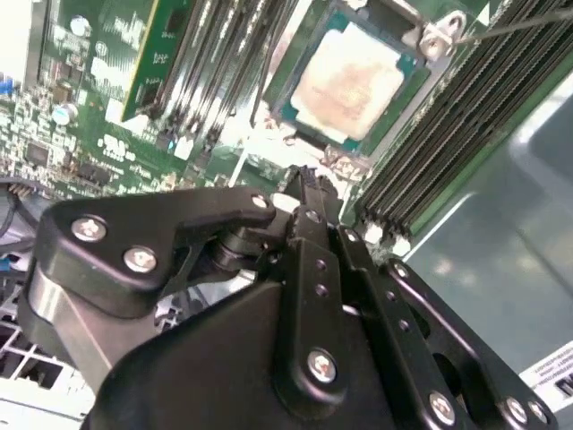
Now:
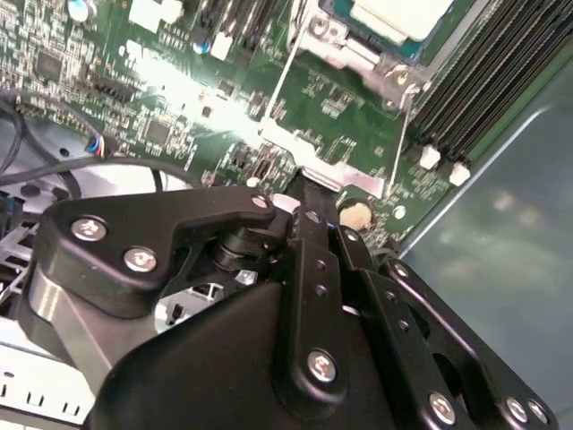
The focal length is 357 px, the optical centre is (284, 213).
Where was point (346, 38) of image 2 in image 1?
[294, 137]
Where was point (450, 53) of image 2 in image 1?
[388, 147]
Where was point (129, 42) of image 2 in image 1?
[106, 136]
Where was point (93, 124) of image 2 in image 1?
hidden
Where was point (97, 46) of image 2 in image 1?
[78, 138]
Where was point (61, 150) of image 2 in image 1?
hidden
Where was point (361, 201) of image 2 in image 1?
hidden
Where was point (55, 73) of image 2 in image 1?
[42, 159]
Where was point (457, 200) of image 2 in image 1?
hidden
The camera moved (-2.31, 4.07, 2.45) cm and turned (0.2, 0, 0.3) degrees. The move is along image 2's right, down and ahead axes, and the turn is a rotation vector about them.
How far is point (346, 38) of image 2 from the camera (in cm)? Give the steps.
Same point in image 1: (294, 137)
Lens distortion: small
Without the rotation = (294, 137) rotated by (-0.2, 0, -0.3) degrees = (294, 138)
Parallax in y = 138 - 38 = 100 px
Pixels from centre = 138 - 213 = -75 px
Depth = (focal length * move down - pixels from centre * move ahead) / parallax = (357 * 4.07 - (-75) * 2.45) / 100 = (1452.99 - (-183.75)) / 100 = 1636.74 / 100 = 16.4 cm
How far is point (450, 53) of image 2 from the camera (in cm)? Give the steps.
Same point in image 1: (388, 147)
Lens distortion: small
Without the rotation = (388, 147) rotated by (-0.2, 0, -0.3) degrees = (388, 148)
Parallax in y = 148 - 53 = 95 px
Pixels from centre = 148 - 213 = -65 px
Depth = (focal length * move down - pixels from centre * move ahead) / parallax = (357 * 4.07 - (-65) * 2.45) / 95 = (1452.99 - (-159.25)) / 95 = 1612.24 / 95 = 17.0 cm
